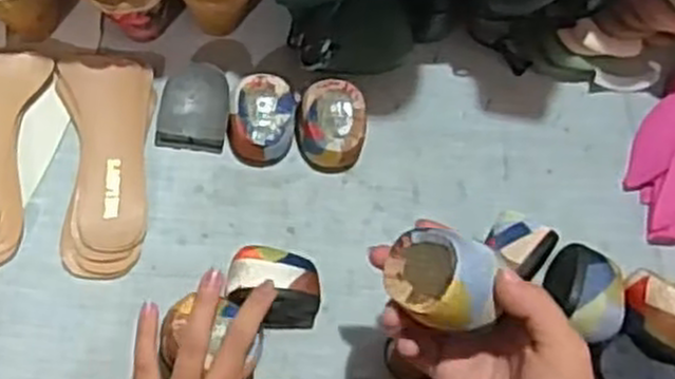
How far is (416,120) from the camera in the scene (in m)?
0.653

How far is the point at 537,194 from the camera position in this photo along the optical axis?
2.126 ft

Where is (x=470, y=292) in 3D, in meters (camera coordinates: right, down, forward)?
(0.061, 0.049, 0.420)

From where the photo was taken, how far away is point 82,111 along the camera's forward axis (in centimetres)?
59.4

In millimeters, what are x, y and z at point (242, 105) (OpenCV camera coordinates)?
(-71, -62, 593)

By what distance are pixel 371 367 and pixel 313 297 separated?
69 millimetres

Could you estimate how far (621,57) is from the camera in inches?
26.26

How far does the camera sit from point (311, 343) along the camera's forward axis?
0.578m

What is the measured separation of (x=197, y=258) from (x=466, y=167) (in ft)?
0.710

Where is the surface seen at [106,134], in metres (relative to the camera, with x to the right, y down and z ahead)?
(-0.174, -0.041, 0.592)

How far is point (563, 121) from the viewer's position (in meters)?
0.667

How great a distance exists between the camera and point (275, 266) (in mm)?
541

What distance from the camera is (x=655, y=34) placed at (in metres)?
0.668

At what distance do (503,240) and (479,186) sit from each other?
0.074 meters

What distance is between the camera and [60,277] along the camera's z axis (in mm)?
558
